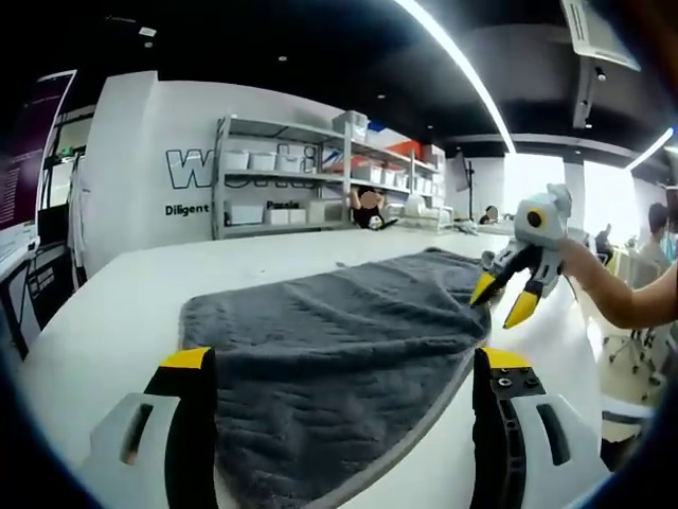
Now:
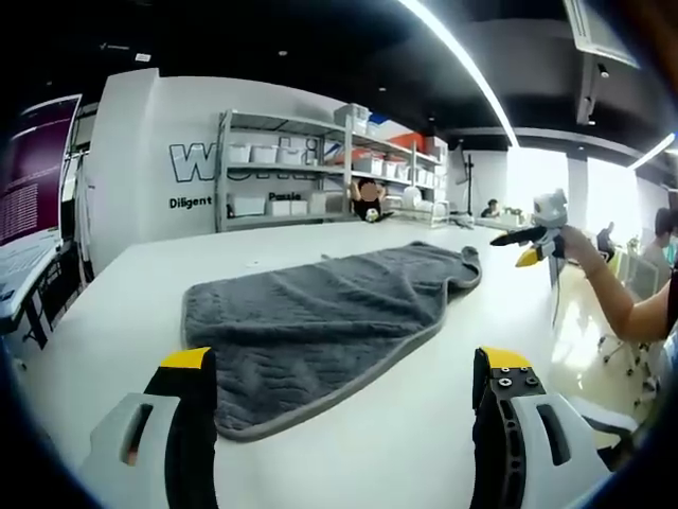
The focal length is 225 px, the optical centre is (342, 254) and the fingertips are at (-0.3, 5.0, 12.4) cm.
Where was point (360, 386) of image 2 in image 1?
[433, 422]
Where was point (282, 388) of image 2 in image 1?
[340, 442]
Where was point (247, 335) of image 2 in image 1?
[271, 366]
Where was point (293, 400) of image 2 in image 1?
[361, 457]
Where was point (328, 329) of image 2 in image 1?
[377, 352]
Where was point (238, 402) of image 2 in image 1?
[281, 469]
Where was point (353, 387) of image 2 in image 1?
[427, 425]
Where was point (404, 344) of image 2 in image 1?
[466, 361]
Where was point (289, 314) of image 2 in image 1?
[319, 334]
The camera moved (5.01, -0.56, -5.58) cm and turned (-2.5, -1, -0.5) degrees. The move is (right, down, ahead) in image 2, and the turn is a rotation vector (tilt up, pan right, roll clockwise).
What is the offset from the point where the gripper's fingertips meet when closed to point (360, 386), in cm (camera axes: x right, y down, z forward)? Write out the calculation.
Same point in image 1: (433, 422)
Lens distortion: too large to triangulate
Depth ≈ 17.5 cm
Right of the camera ≈ 1.6 cm
Down from the camera ≈ 11.7 cm
Offset = (right, down, depth) − fingertips = (1.6, 11.7, 17.5) − (-0.3, 5.0, 12.4) = (1.9, 6.7, 5.1) cm
If I closed now, would that point be between the fingertips? no
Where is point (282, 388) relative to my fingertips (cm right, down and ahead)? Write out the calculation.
Same point in image 1: (340, 442)
Lens distortion: too large to triangulate
Depth ≈ 16.2 cm
Right of the camera ≈ -5.1 cm
Down from the camera ≈ 11.4 cm
Offset = (right, down, depth) − fingertips = (-5.1, 11.4, 16.2) − (-0.3, 5.0, 12.4) = (-4.8, 6.4, 3.8) cm
If I closed now, would that point be between the fingertips? no
